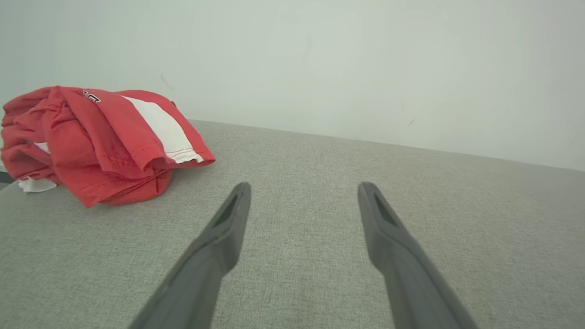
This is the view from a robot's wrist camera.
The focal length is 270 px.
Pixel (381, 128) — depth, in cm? 65.2 cm.
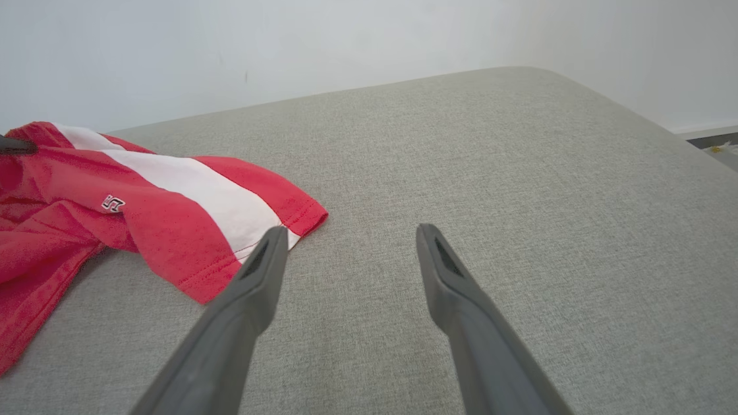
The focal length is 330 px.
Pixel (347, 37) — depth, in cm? 58.3 cm.
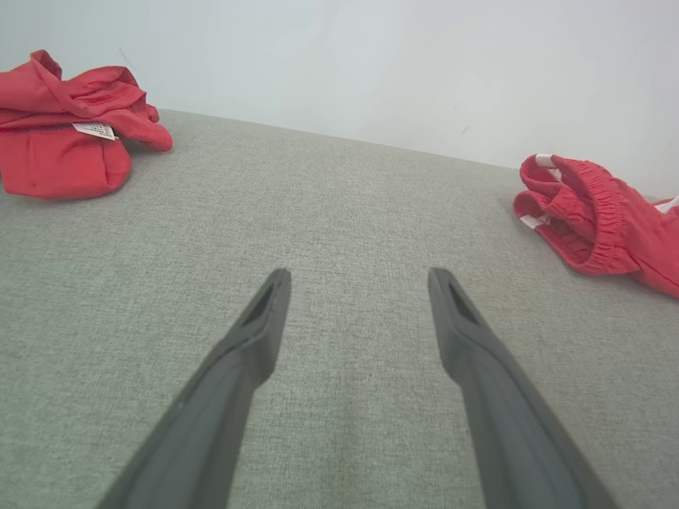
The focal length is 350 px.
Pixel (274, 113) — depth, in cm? 62.6 cm.
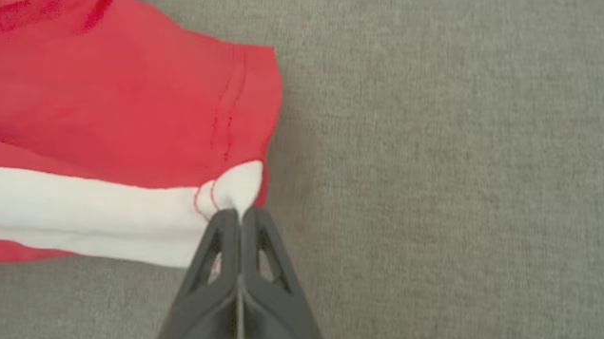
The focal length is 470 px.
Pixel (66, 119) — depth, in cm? 22.6 cm.
